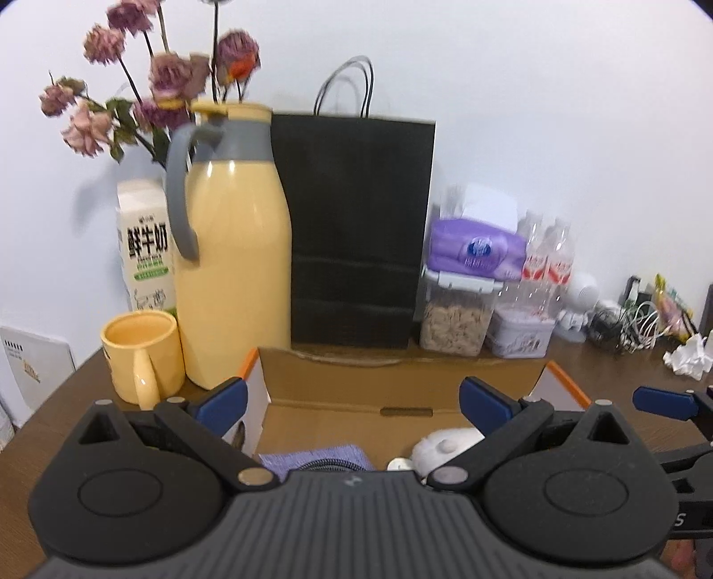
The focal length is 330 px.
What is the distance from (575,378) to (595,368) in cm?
7.7

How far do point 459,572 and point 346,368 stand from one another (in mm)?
297

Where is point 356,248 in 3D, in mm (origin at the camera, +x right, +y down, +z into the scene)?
(2, -67, 453)

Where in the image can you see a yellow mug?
[142, 355]

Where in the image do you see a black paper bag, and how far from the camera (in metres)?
(356, 231), 0.445 metres

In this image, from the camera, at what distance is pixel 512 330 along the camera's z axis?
0.473m

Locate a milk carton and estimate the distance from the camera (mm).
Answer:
(142, 248), 376 mm

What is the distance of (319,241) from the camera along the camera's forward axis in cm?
45.3

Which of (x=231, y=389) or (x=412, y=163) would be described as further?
(x=412, y=163)

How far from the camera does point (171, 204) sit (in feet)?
0.812

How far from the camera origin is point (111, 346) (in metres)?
0.274

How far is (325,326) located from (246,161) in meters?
0.266

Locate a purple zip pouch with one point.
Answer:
[346, 452]

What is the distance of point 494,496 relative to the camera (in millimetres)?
50

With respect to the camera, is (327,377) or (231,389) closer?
(231,389)

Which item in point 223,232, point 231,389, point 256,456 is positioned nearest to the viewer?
point 231,389

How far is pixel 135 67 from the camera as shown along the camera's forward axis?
1.383 feet

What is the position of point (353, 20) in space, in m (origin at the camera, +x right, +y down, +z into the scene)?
(-0.002, -0.474, 0.422)

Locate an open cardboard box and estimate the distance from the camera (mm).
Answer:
(365, 378), 334 mm

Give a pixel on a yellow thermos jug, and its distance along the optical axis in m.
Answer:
(231, 248), 0.302 m

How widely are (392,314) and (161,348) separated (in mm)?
312

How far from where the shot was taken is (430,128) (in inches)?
15.07

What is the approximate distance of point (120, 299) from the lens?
586mm
